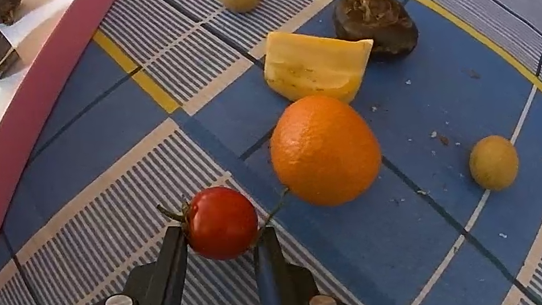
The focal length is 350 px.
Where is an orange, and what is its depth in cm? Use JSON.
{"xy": [326, 155], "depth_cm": 11.3}
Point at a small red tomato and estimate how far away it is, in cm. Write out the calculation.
Pixel: (221, 219)
Edge pixels: (218, 186), (225, 259)
Apparent size = √((225 − 218)² + (259 − 186)²) = 73 px
Actual size ≈ 2.5 cm
Distance = focal length × actual size ÷ apparent size = 350 × 2.5 ÷ 73 = 12.0 cm
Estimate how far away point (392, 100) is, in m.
0.154
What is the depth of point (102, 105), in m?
0.178
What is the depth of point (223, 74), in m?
0.175
